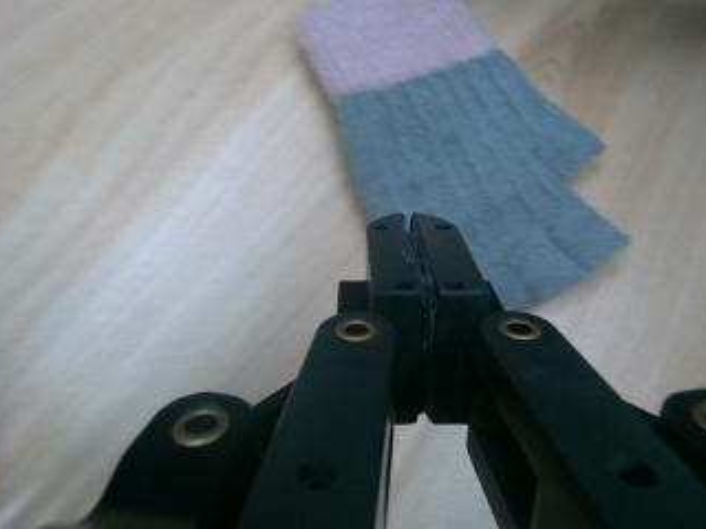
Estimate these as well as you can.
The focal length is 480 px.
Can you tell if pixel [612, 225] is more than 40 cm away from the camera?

no

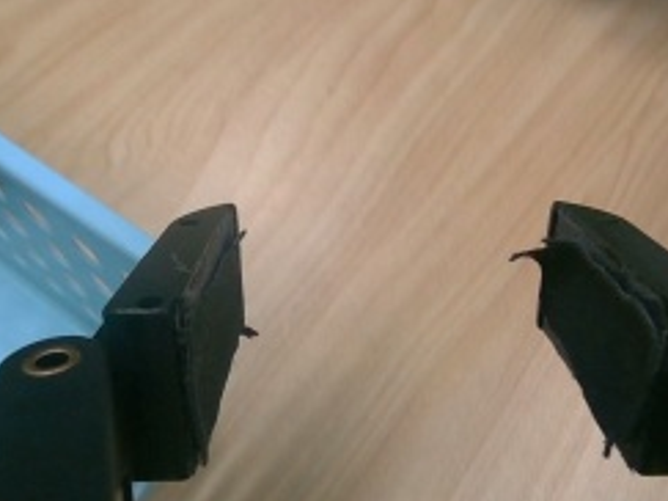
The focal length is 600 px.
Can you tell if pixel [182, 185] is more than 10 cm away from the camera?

yes

